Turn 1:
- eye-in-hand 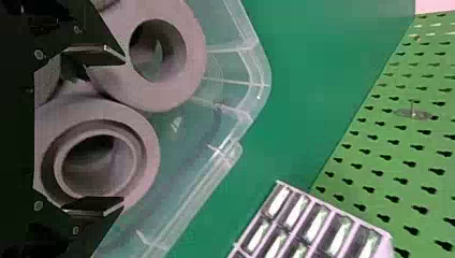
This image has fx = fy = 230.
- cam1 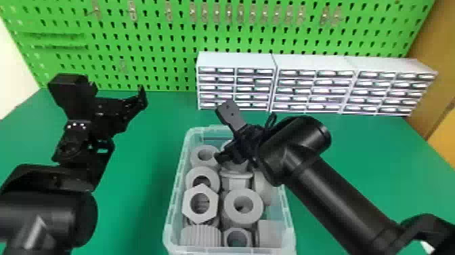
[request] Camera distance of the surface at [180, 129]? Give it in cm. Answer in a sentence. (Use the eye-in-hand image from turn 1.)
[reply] That's 25.8 cm.
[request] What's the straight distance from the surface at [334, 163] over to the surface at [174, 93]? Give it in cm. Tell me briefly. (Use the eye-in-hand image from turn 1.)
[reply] Straight line: 57.3 cm.
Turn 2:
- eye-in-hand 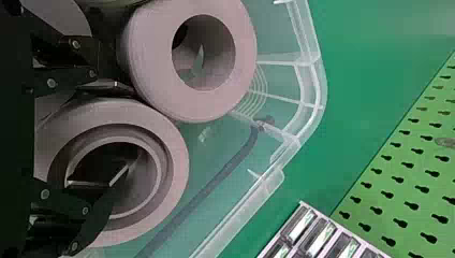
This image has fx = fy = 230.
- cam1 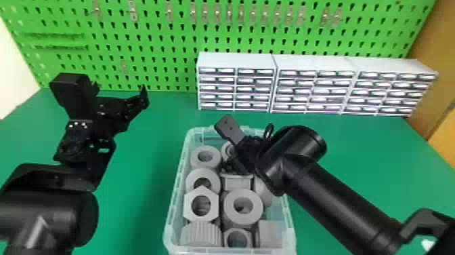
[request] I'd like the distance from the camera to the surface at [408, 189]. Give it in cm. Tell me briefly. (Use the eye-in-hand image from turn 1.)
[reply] Around 51.4 cm.
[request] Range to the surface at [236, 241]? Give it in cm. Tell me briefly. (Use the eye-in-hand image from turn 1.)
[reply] About 47.7 cm from the camera.
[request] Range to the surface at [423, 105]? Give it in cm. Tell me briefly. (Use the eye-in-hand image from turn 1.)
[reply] About 61.9 cm from the camera.
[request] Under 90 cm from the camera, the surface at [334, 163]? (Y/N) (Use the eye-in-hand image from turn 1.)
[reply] Y
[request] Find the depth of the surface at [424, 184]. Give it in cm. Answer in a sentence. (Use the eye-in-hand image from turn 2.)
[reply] I'd estimate 53.3 cm.
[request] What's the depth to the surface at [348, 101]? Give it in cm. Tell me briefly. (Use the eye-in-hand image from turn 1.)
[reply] Estimated at 65.8 cm.
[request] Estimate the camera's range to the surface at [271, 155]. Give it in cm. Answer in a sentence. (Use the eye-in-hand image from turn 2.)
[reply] The depth is 18.9 cm.
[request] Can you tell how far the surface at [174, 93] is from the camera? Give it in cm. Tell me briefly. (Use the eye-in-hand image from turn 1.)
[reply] 20.1 cm from the camera.
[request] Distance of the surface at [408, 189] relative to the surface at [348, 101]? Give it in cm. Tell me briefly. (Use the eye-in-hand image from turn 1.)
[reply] Around 26.6 cm.
